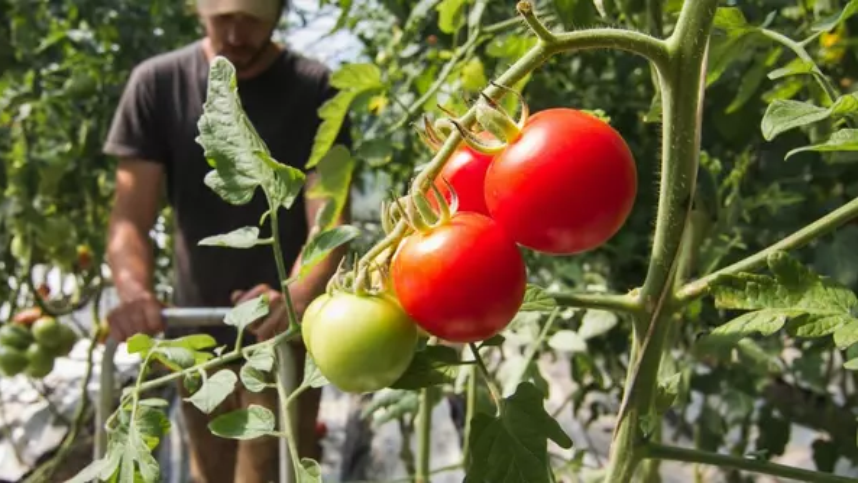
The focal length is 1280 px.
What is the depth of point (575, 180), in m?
0.590
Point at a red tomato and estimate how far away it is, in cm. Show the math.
Position in the image: (562, 182)
Opposite edges: (495, 220), (628, 146)
Apparent size = √((628 − 495)² + (220 − 146)²) = 152 px
True size ≈ 7.0 cm
Distance = focal length × true size / apparent size = 1280 × 7.0 / 152 = 58.9 cm
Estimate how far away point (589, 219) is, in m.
0.596
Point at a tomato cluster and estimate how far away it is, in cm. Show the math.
Position in the image: (479, 245)
Opposite edges: (323, 372), (615, 132)
Apparent size = √((615 − 323)² + (372 − 132)²) = 378 px
True size ≈ 17.6 cm
Distance = focal length × true size / apparent size = 1280 × 17.6 / 378 = 59.6 cm
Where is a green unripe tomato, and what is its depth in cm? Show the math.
Position in the image: (359, 340)
Opposite edges: (303, 320), (411, 357)
Apparent size = √((411 − 303)² + (357 − 320)²) = 114 px
True size ≈ 5.4 cm
Distance = focal length × true size / apparent size = 1280 × 5.4 / 114 = 60.6 cm
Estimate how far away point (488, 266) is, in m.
0.594
